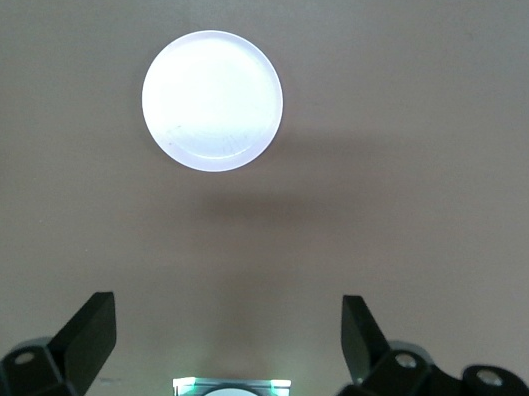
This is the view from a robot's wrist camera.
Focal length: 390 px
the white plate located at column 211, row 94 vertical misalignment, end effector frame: 11.0 cm up
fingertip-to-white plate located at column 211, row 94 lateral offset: 4.7 cm to the left
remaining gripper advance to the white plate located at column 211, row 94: 37.0 cm
